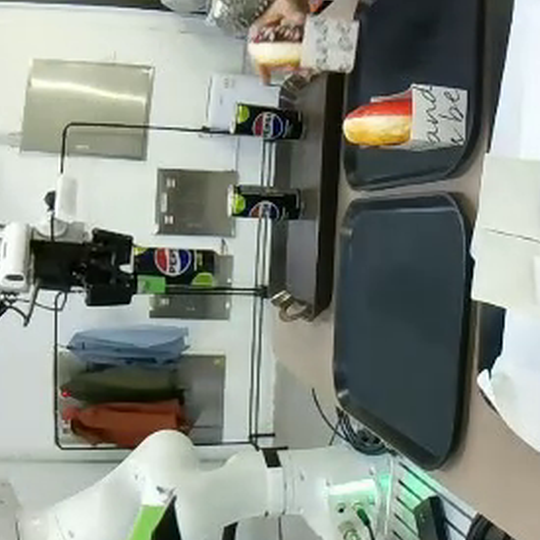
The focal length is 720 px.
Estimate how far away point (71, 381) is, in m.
4.554
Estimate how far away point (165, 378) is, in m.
4.804
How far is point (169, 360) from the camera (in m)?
4.803
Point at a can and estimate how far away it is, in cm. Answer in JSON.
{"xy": [256, 118], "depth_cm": 102.4}
